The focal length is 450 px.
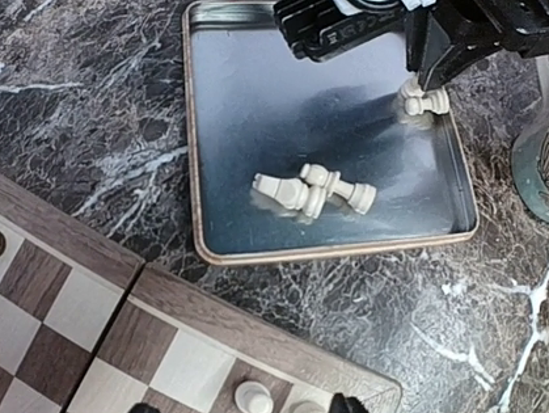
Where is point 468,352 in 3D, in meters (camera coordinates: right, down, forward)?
(0.118, 0.088, 0.246)

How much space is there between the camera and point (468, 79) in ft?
1.00

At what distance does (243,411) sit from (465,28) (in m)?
0.20

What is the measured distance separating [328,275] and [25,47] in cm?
24.0

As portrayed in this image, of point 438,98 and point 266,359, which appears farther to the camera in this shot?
point 438,98

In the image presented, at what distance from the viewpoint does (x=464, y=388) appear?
9.43 inches

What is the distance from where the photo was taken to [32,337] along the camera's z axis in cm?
18.4

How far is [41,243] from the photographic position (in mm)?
197

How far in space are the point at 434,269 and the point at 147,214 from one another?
0.554 feet

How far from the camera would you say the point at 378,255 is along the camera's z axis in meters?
0.25

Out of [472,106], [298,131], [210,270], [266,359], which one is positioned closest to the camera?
[266,359]

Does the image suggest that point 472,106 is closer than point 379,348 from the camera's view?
No

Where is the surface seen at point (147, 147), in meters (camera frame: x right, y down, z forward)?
(-0.072, -0.033, 0.247)

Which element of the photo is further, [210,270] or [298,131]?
[298,131]

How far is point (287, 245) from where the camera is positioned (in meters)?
0.24

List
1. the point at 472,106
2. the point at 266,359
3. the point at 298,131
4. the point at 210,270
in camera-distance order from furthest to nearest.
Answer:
the point at 472,106, the point at 298,131, the point at 210,270, the point at 266,359

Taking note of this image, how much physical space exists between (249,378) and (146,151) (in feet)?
0.45

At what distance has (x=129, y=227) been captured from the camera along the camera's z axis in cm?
23.3

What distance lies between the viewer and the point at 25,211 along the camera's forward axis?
0.20m

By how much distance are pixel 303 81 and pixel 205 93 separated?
0.06 m

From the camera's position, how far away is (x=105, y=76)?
0.26 metres

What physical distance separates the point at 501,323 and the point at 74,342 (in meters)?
0.24

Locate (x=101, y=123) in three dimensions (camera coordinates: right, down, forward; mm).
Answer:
(-101, -48, 247)
